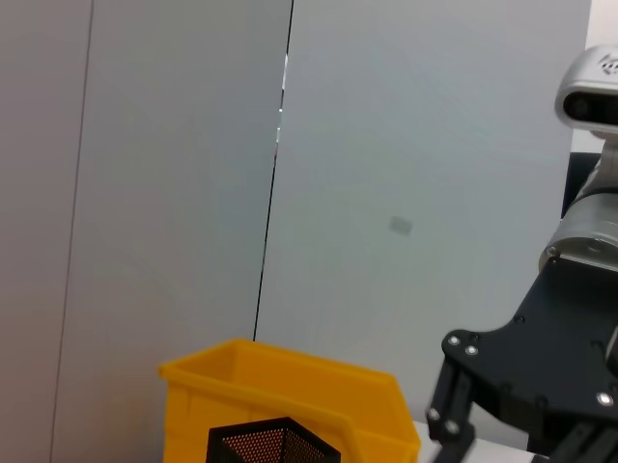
distance from camera to the bin at (291, 387) (cm)	61.1
nearest to cam (the holder at (271, 445)|pixel (390, 27))	holder at (271, 445)
est. distance the bin at (291, 387) to the holder at (271, 445) (cm)	15.0
distance from camera to pixel (38, 364) (cm)	49.1
dist pixel (192, 200) to pixel (390, 27) (cm)	37.3
